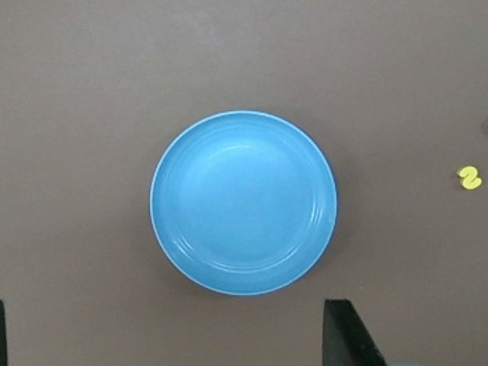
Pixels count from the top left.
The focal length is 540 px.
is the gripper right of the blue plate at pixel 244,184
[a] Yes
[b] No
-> b
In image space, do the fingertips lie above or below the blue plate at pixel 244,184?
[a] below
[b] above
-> a
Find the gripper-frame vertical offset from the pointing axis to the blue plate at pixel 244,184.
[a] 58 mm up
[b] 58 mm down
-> b
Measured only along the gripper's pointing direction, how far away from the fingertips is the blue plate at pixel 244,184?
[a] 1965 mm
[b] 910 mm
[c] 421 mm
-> c
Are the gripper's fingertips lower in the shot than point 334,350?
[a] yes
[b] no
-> b
